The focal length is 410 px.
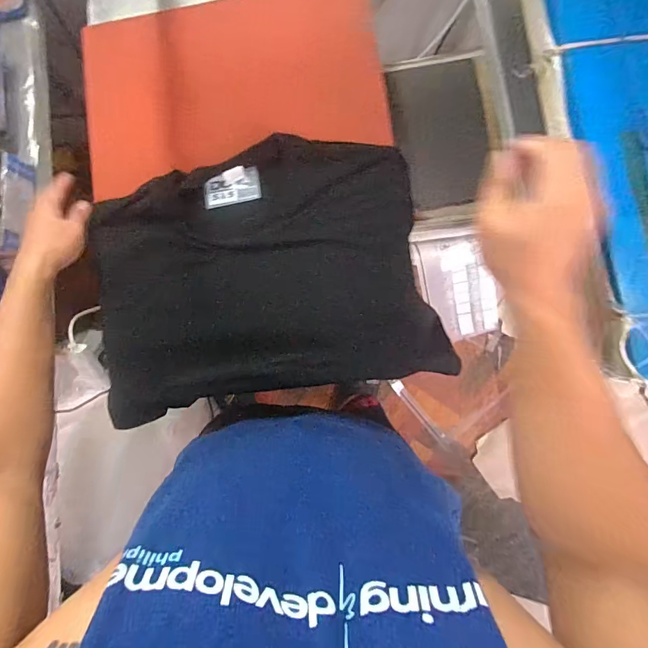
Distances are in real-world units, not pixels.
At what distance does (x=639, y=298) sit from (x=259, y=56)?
0.537 meters

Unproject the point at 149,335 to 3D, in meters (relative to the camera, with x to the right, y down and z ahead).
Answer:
(-0.246, 0.014, 0.545)

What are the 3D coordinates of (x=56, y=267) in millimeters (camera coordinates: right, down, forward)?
(-304, -64, 421)

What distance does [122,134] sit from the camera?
0.494m

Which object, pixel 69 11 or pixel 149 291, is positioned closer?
pixel 149 291

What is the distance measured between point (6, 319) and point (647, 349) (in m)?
0.585

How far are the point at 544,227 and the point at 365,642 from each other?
29.4 cm

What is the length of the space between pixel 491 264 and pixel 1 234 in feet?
2.185

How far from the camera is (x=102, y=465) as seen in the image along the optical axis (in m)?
0.951

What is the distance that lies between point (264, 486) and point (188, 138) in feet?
1.470

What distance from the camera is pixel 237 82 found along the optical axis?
1.788 feet

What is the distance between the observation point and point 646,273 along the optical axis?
0.401 m

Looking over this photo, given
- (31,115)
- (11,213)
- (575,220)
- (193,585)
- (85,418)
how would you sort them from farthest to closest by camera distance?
(85,418)
(31,115)
(11,213)
(575,220)
(193,585)

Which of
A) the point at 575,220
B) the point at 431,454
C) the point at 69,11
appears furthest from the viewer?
the point at 431,454

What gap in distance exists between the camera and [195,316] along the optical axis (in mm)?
537

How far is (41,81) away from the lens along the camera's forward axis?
653 millimetres

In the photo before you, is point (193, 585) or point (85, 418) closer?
point (193, 585)

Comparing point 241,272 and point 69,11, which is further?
point 69,11

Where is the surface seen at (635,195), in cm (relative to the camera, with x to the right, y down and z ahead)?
(27.3, -11.9, 40.2)

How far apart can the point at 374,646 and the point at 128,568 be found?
132 mm

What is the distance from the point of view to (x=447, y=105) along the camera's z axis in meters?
0.622

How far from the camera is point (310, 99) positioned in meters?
0.551

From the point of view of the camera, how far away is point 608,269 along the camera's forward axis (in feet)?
1.331
